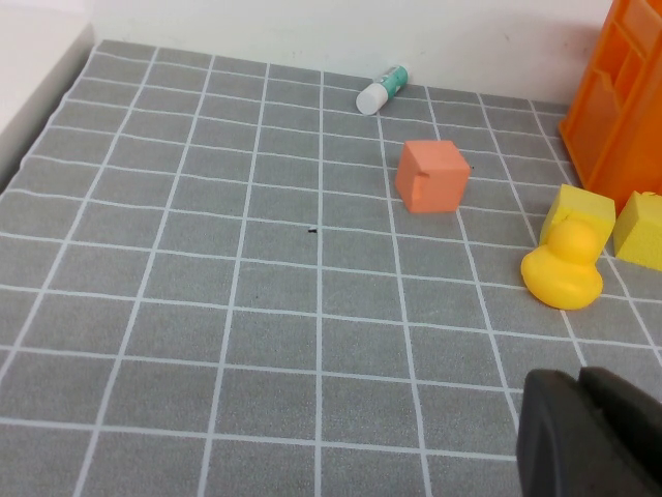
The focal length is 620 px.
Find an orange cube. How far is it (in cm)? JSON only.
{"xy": [430, 175], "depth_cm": 42.2}
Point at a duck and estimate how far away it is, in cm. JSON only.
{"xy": [564, 271], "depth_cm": 37.9}
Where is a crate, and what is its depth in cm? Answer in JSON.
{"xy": [621, 103], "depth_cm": 44.8}
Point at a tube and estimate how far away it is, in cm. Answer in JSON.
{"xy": [381, 90], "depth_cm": 53.7}
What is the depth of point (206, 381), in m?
0.313
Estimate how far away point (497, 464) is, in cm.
30.0
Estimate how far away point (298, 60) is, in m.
0.586
